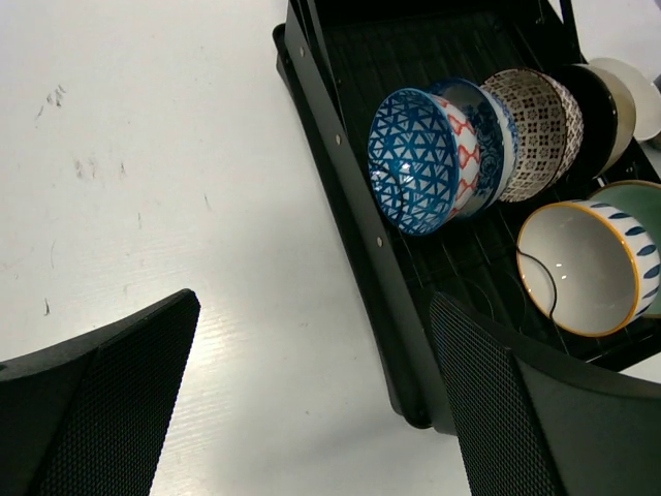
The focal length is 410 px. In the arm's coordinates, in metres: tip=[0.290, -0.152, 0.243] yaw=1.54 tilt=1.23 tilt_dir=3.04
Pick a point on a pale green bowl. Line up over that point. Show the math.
Pale green bowl: at (636, 198)
Going straight down, the gripper lands at: (274, 355)
Offset right in the picture ≈ 0.288 m
Offset up in the picture ≈ 0.124 m
Picture right, in the arm's axes = (cos(yaw), sin(yaw)) = (cos(1.54), sin(1.54)) = (0.031, 1.000)
Picture up, in the arm's axes = (-sin(yaw), cos(yaw)) = (-1.000, 0.031)
Move = offset right × picture right + offset up × picture up = 0.288 × (0.031, 1.000) + 0.124 × (-1.000, 0.031) = (-0.115, 0.292) m
New position = tip + move = (0.290, -0.152) + (-0.115, 0.292) = (0.175, 0.140) m
Length of the move = √((-0.115)² + 0.292²) = 0.314 m
Lined up already (within 0.02 m)? 0.314 ≥ 0.02, so no
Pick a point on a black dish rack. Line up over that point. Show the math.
Black dish rack: at (345, 56)
Going straight down, the gripper lands at: (274, 355)
Offset right in the picture ≈ 0.056 m
Offset up in the picture ≈ 0.315 m
Picture right, in the arm's axes = (cos(yaw), sin(yaw)) = (cos(1.54), sin(1.54)) = (0.031, 1.000)
Picture up, in the arm's axes = (-sin(yaw), cos(yaw)) = (-1.000, 0.031)
Move = offset right × picture right + offset up × picture up = 0.056 × (0.031, 1.000) + 0.315 × (-1.000, 0.031) = (-0.313, 0.066) m
New position = tip + move = (0.290, -0.152) + (-0.313, 0.066) = (-0.023, -0.086) m
Length of the move = √((-0.313)² + 0.066²) = 0.320 m
Lined up already (within 0.02 m)? 0.320 ≥ 0.02, so no
